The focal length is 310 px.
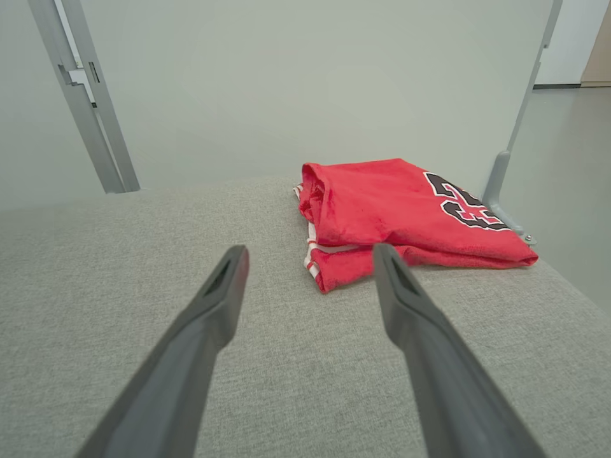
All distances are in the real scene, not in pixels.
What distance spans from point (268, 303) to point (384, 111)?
63.5 centimetres

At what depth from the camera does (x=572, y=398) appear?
18.7 centimetres

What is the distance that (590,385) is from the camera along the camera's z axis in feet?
0.63

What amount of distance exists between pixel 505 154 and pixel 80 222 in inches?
38.56

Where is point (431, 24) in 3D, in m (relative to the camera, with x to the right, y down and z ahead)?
(0.268, -0.433, 0.657)

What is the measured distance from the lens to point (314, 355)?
8.15 inches

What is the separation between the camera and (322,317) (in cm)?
23.1

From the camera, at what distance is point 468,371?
0.07 m

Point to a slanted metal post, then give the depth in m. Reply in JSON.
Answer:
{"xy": [83, 95], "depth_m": 0.584}

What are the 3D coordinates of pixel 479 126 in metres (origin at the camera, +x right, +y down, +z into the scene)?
(0.453, -0.266, 0.818)

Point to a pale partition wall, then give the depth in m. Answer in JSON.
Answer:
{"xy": [273, 83], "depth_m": 0.650}

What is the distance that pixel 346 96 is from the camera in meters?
0.70

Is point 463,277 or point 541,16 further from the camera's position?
point 541,16

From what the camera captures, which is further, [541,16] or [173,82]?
[541,16]

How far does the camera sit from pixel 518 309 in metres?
0.24

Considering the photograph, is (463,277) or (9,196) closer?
(463,277)

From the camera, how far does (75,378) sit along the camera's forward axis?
18.9cm

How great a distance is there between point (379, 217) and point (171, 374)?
0.24m

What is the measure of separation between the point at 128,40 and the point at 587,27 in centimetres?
400.5
